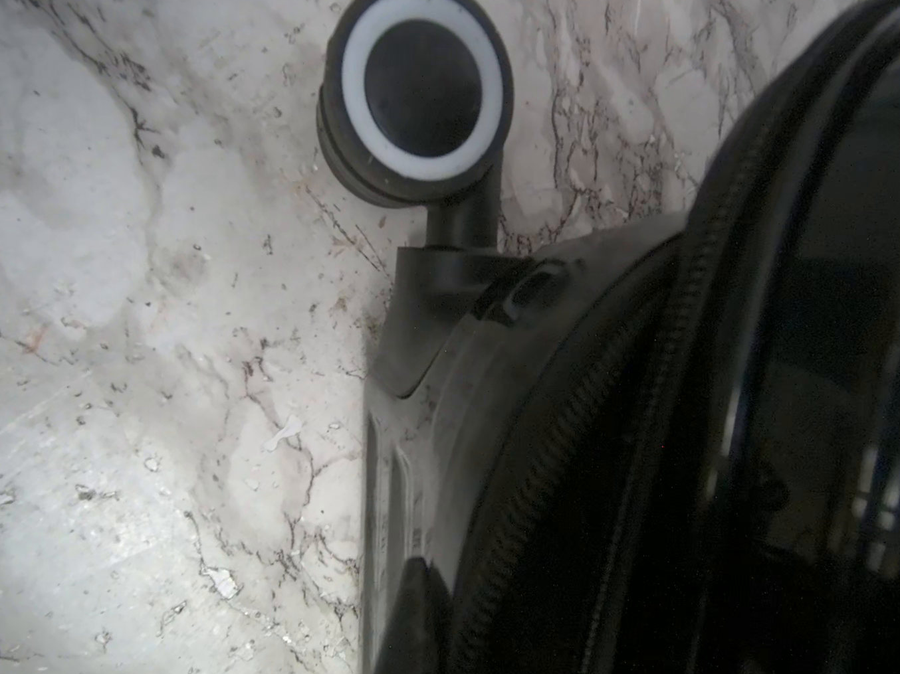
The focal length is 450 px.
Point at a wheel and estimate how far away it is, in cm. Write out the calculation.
Location: (415, 105)
Edge pixels: (324, 77), (512, 108)
Apparent size = sqrt((512 - 324)^2 + (108 - 77)^2) = 191 px
Actual size ≈ 5.3 cm
Distance from the camera = focal length * actual size / apparent size = 450 * 5.3 / 191 = 12.5 cm
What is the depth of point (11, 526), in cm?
13.7
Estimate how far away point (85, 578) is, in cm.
14.8
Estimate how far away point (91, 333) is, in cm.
13.7
